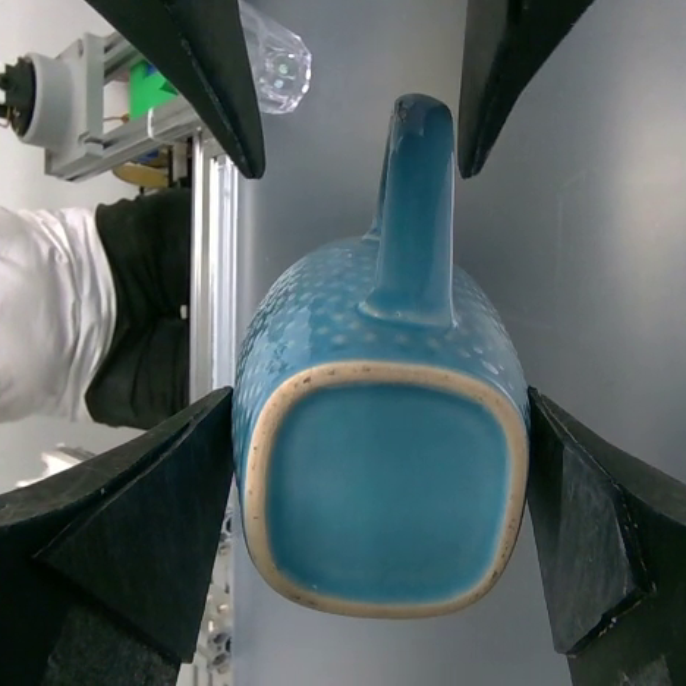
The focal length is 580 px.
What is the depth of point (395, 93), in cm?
42.3
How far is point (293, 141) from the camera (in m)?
0.499
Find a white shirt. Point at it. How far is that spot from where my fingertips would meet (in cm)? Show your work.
Where the fingertips would meet: at (379, 403), depth ≈ 14.9 cm
White shirt: at (15, 282), depth ≈ 85.6 cm
Forward = object depth - fingertip depth = 85.6 - 14.9 = 70.7 cm
Right of the fingertips ≈ -57.2 cm
Down from the fingertips ≈ -9.2 cm
Straight-line distance = √(forward² + right² + down²) = √(70.7² + (-57.2)² + (-9.2)²) = 91.4 cm
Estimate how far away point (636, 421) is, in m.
0.307
